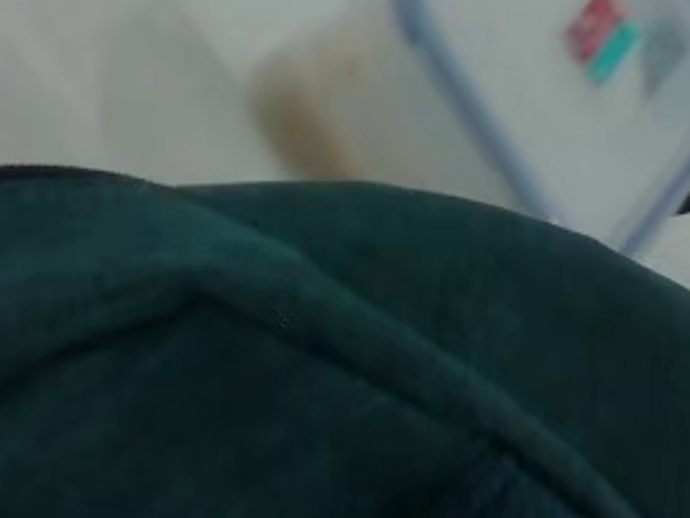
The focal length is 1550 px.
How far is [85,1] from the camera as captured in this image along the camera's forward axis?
46.6cm

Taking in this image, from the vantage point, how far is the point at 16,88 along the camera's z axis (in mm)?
422

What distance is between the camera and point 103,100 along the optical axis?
0.450 m

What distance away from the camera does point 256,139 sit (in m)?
0.504

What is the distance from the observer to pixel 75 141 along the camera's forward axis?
1.415ft
